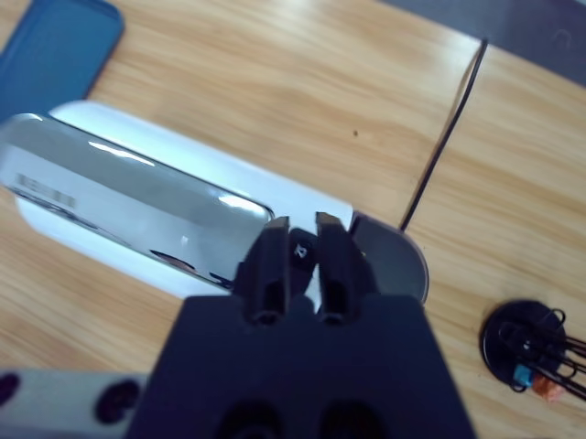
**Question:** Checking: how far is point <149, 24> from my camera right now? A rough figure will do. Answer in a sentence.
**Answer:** The depth of point <149, 24> is 15 inches.

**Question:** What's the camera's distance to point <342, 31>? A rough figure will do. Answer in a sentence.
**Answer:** Point <342, 31> lies at roughly 15 inches from the camera.

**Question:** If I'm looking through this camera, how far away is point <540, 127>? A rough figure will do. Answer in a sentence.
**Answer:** Looking through the camera, point <540, 127> is about 14 inches away.

